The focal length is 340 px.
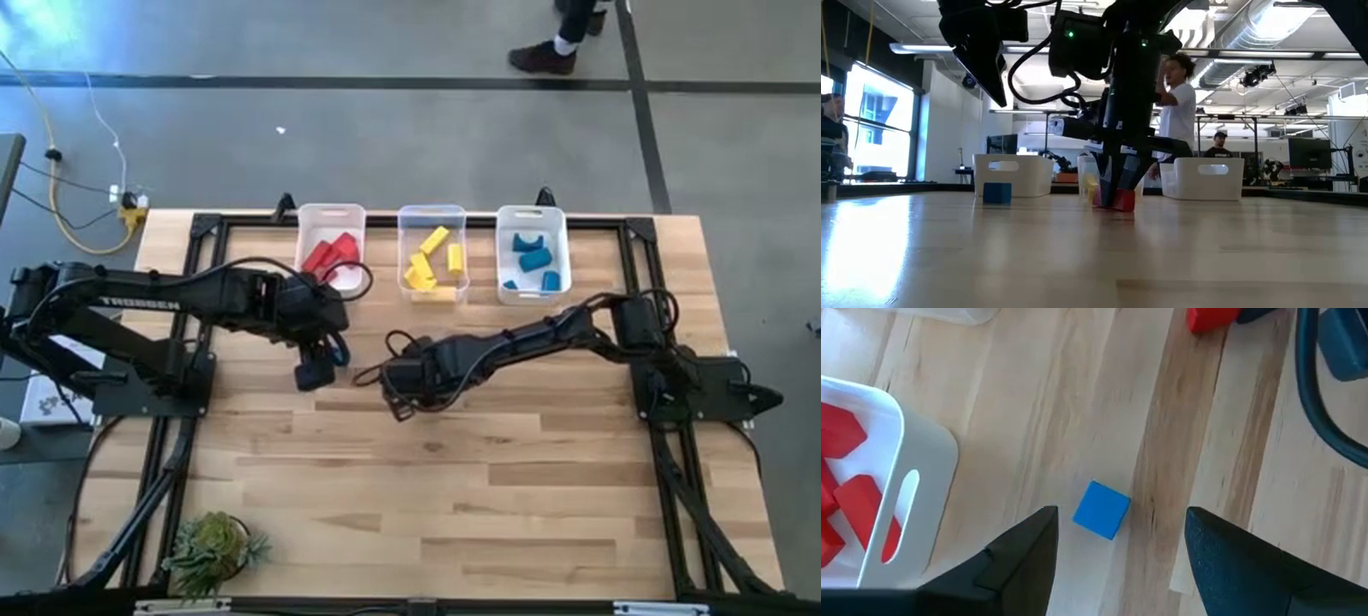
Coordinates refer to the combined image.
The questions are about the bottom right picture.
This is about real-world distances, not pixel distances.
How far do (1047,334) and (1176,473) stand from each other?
14.9 centimetres

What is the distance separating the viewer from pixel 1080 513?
8.98 inches

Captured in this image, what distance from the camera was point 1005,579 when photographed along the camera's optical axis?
0.202 feet

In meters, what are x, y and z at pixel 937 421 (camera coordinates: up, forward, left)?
(0.032, 0.276, 0.127)

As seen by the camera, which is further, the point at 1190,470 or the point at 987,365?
the point at 987,365

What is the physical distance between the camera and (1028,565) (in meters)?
0.069

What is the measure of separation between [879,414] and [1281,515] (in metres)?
0.320

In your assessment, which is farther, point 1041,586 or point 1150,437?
point 1150,437

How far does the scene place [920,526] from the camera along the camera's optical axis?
0.235m

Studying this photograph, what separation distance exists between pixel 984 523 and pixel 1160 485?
13.7 cm

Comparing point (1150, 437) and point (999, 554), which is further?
point (1150, 437)

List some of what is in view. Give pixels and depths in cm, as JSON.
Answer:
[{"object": "small blue cube", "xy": [1102, 509], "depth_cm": 22.7}]

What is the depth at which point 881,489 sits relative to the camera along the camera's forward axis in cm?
27.1

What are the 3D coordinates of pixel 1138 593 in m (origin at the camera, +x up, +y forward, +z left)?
(-0.095, 0.248, -0.032)

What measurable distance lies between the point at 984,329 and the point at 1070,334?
71 mm

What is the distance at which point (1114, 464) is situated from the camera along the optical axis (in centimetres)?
25.9

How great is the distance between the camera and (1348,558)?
0.236 metres

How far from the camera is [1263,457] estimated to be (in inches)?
9.80
